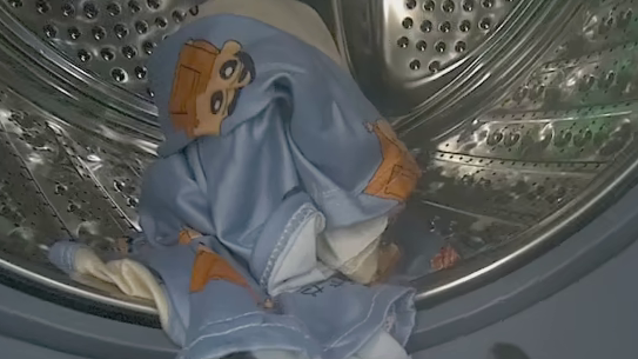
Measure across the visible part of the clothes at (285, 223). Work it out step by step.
Actual size ≈ 12.8 cm
Opposite edges: (160, 320), (398, 138)
Apparent size = √((398 - 160)² + (320 - 138)²) = 300 px
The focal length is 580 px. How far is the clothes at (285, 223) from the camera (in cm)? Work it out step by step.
Distance = focal length · actual size / apparent size = 580 · 12.8 / 300 = 24.7 cm
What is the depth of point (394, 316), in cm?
21.7
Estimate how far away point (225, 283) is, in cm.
21.1
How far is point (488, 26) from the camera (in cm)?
47.6
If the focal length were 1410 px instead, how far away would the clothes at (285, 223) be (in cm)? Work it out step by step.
Distance = focal length · actual size / apparent size = 1410 · 12.8 / 300 = 60.2 cm
